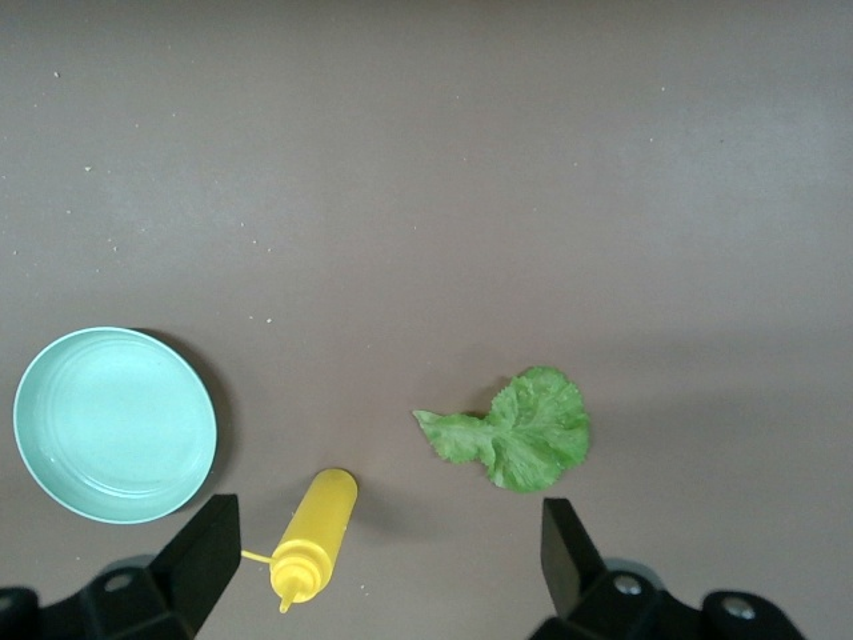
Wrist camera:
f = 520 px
**If a scanner read this picture from top to bottom, which of the green lettuce leaf near (531, 436) or the yellow squeeze bottle near (303, 559) would get scanned last?**
The yellow squeeze bottle

**From the camera's view, if the gripper moved a little rightward, would the space between it and the yellow squeeze bottle near (303, 559) get smaller or larger?**
Larger

**Suppose the frame were flipped horizontally; would the green lettuce leaf near (531, 436) then be leftward of the yellow squeeze bottle near (303, 559)?**
Yes

